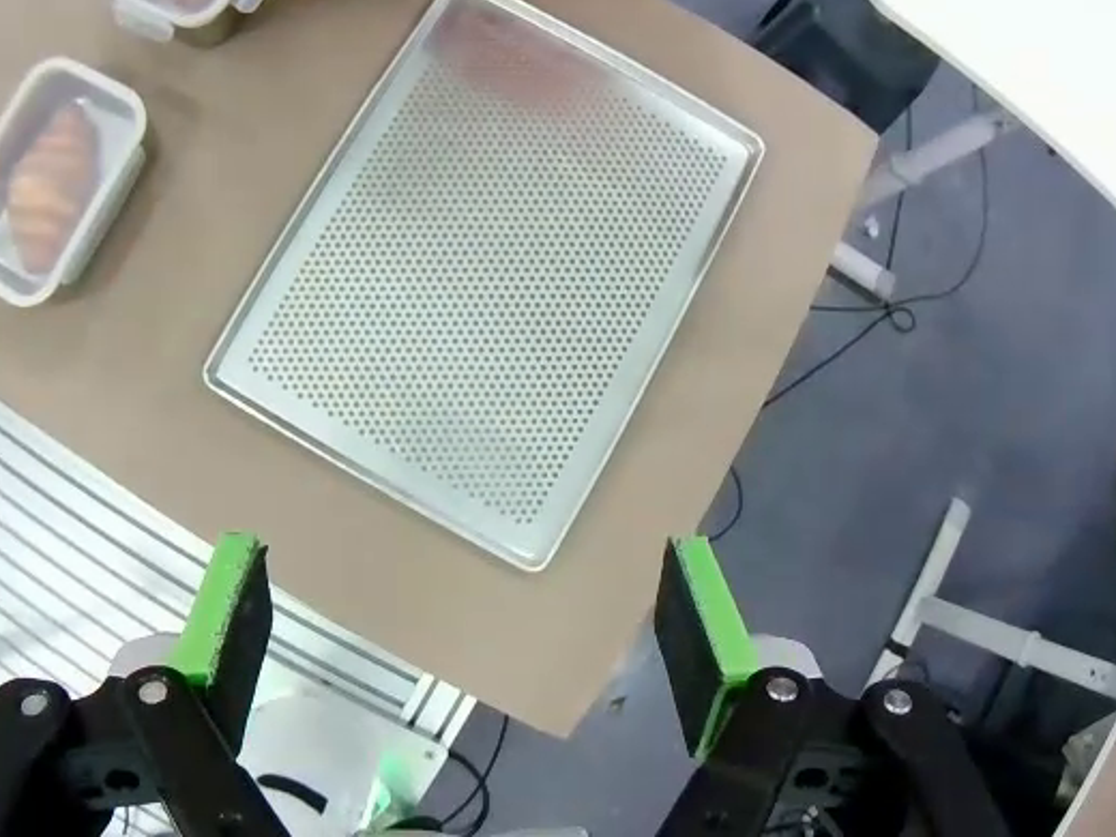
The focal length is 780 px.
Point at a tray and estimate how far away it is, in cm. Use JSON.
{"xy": [488, 265], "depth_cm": 61.0}
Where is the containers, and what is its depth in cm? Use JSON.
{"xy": [50, 179], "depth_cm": 57.4}
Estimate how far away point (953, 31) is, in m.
0.655
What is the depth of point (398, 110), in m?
0.620
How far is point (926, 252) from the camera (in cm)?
154.9
